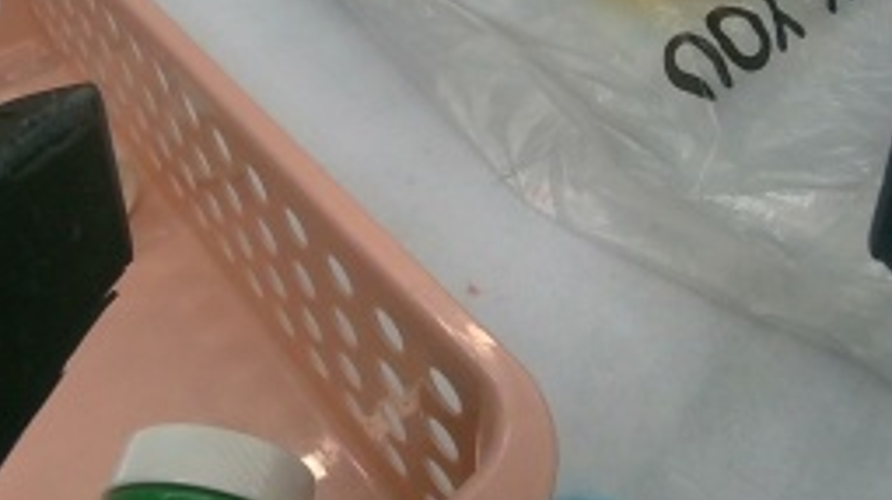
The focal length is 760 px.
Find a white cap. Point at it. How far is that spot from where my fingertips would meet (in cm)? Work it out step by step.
Where the fingertips would meet: pixel (496, 125), depth ≈ 10.8 cm
White cap: pixel (197, 456), depth ≈ 14.2 cm
Forward = object depth - fingertip depth = 14.2 - 10.8 = 3.4 cm
Right of the fingertips ≈ -5.4 cm
Down from the fingertips ≈ 6.0 cm
Distance = sqrt(forward^2 + right^2 + down^2) = sqrt(3.4^2 + (-5.4)^2 + 6.0^2) = 8.8 cm
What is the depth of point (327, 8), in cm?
32.0
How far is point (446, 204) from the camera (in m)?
0.24
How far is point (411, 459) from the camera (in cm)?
15.2
